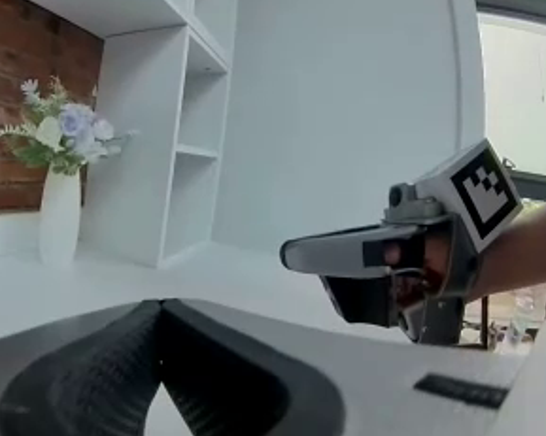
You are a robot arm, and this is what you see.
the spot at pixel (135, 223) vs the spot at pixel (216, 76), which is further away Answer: The spot at pixel (216, 76) is farther.
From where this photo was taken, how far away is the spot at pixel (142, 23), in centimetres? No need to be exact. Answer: Close to 45 cm.
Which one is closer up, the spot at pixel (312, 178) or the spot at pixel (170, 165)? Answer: The spot at pixel (170, 165) is nearer.
